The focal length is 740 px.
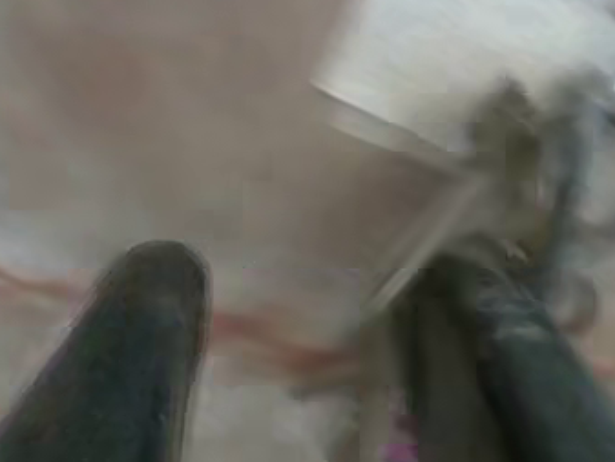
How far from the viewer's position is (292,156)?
13.0 centimetres

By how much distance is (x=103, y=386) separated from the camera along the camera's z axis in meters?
0.06

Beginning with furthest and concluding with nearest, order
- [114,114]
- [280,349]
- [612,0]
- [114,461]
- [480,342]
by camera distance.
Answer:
[280,349] > [114,114] > [612,0] > [480,342] > [114,461]

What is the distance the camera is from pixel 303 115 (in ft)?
0.41

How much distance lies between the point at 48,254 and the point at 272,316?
0.163ft

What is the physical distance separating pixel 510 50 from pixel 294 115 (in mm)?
35

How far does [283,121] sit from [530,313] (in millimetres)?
54

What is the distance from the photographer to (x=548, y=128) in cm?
12.1

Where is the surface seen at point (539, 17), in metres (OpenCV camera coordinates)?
(0.033, -0.031, 0.110)

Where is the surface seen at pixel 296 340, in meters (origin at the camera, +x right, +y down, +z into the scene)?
(-0.003, 0.024, 0.161)

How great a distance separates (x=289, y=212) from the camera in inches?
5.42

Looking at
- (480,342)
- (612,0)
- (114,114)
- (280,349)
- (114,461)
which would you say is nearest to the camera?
(114,461)

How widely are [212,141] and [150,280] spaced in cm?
5.0

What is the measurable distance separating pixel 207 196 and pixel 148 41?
3.2 cm

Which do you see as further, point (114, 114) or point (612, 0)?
point (114, 114)

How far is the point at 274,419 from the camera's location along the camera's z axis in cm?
18.1

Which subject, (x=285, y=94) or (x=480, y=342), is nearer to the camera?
(x=480, y=342)

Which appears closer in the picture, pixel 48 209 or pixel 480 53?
pixel 480 53

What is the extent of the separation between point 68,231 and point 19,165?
0.02m

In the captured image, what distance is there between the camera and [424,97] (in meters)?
0.12

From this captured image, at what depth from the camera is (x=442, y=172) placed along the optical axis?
12.9 cm

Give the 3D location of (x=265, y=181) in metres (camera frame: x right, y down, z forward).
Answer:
(-0.008, -0.009, 0.134)

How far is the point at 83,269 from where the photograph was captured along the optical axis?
15.4 centimetres
